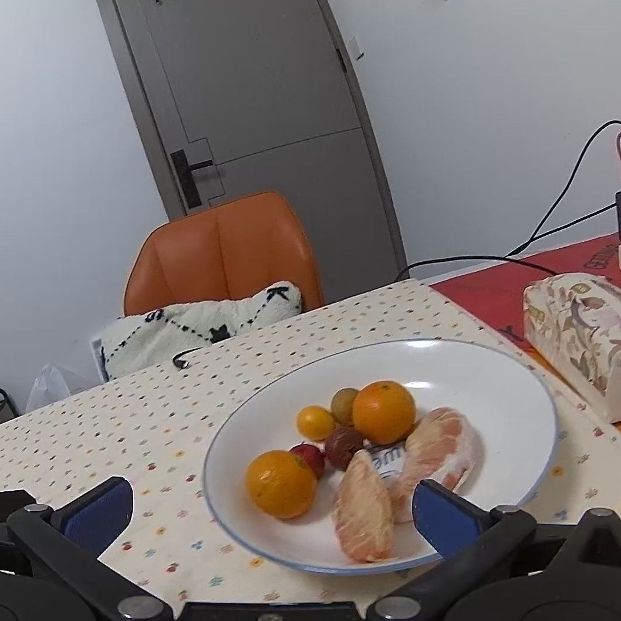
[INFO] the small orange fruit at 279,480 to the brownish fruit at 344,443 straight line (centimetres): 5.1
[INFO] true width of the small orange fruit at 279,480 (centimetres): 3.9
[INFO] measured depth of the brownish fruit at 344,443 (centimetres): 25.3
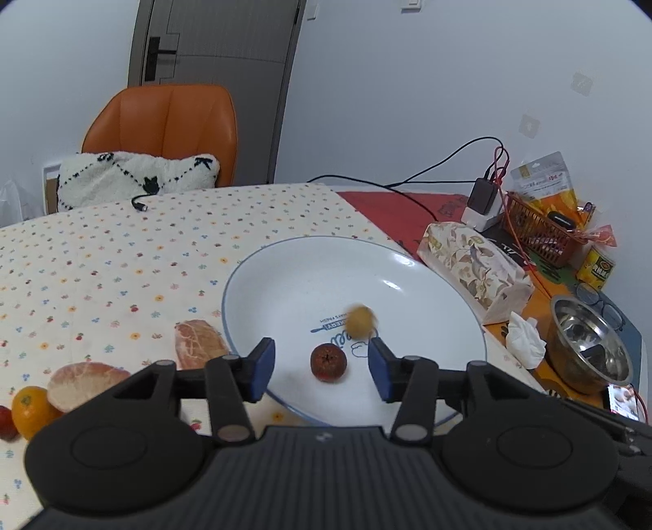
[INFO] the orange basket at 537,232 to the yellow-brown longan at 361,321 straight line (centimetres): 51.7
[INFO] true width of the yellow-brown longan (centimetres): 2.3
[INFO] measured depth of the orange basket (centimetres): 51.2
